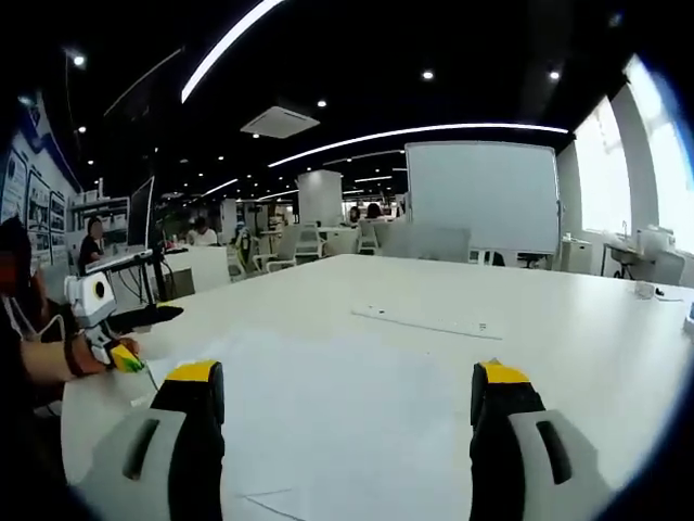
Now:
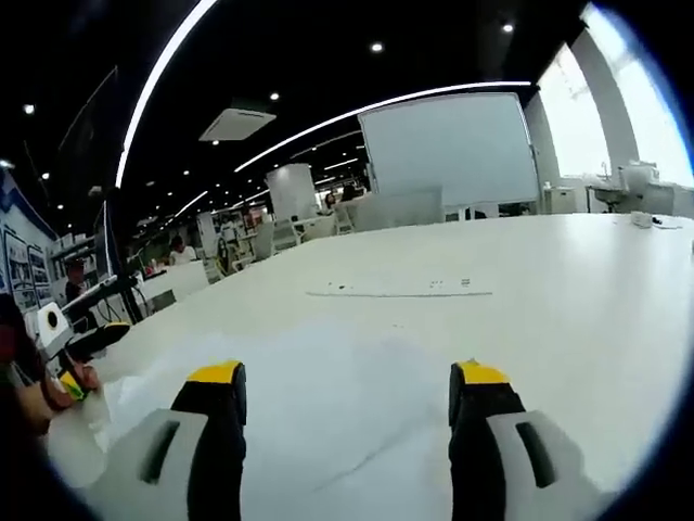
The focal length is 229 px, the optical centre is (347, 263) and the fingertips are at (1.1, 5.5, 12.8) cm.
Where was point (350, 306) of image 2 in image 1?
[382, 329]
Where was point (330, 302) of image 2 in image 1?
[362, 322]
